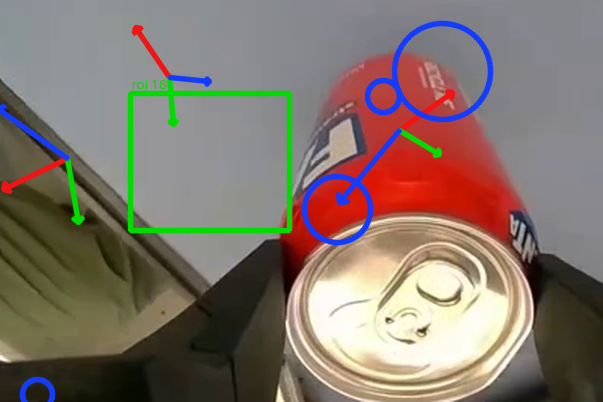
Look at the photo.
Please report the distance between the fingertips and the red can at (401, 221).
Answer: 29 mm
